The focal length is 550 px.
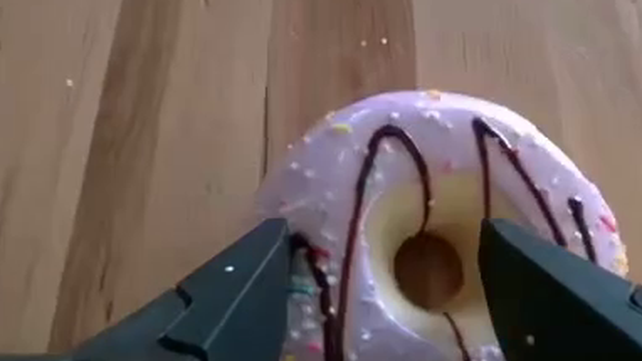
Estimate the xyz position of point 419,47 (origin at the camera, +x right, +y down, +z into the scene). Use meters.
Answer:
(0.029, -0.038, 0.155)

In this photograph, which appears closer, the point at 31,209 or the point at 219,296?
the point at 219,296

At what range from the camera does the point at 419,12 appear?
0.159 meters

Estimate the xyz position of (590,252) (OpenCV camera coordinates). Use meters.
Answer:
(0.052, 0.014, 0.104)

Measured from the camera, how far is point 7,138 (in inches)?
5.32

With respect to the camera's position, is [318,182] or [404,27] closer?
[318,182]

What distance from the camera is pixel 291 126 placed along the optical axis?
14.2 centimetres

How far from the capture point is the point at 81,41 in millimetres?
146

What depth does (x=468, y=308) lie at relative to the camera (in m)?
0.106

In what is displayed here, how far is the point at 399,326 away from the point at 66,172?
3.45 inches

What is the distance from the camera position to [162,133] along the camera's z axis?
0.455 ft

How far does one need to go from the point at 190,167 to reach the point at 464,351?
0.077m

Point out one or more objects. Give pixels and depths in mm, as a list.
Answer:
- pink-iced donut (434,262): 113 mm

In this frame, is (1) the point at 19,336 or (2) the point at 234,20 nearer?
(1) the point at 19,336

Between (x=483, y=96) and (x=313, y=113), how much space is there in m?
0.048

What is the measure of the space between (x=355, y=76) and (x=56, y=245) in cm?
8.5

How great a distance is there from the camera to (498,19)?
16.1cm

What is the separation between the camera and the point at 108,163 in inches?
5.31
